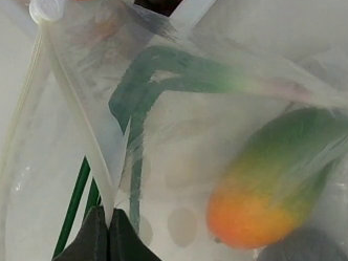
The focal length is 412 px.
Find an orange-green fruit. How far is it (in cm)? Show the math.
Location: (266, 181)
Opposite edges: (234, 246), (317, 109)
Apparent size = sqrt((317 - 234)**2 + (246 - 109)**2) = 160 px
True size ~ 11.6 cm
Distance from the camera = focal length * true size / apparent size = 412 * 11.6 / 160 = 29.9 cm
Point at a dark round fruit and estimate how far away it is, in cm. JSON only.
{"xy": [308, 260], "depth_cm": 30.9}
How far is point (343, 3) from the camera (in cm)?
30.4
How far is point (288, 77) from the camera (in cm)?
31.5
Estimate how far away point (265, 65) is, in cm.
32.5
